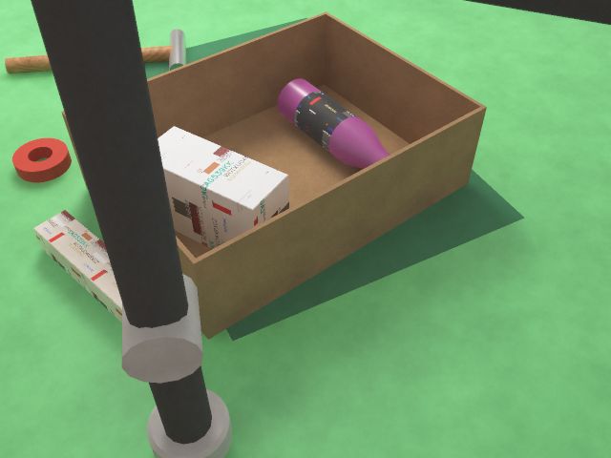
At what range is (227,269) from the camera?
2.011ft

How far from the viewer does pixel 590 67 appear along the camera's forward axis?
3.389 ft

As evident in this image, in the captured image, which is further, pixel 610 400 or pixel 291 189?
pixel 291 189

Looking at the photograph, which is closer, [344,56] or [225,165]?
[225,165]

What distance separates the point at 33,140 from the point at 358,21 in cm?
59.7

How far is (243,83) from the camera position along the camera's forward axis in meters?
0.887

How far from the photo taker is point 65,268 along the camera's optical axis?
72.2 cm

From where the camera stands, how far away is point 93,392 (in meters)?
0.619

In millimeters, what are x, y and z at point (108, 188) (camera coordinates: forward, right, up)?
(335, -104, 21)

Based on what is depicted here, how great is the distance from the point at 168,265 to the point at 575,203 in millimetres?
598

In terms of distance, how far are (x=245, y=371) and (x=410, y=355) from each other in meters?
0.168

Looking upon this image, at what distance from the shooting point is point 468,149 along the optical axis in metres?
0.779

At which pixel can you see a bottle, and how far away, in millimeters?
(330, 124), 830 millimeters

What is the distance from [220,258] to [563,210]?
0.456 metres

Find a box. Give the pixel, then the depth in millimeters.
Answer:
[218,189], 672 millimeters

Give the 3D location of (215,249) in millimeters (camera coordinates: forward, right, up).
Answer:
(589, -84, -19)

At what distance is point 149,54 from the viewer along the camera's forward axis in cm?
102.2

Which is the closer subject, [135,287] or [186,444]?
[135,287]

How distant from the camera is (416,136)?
0.868 m
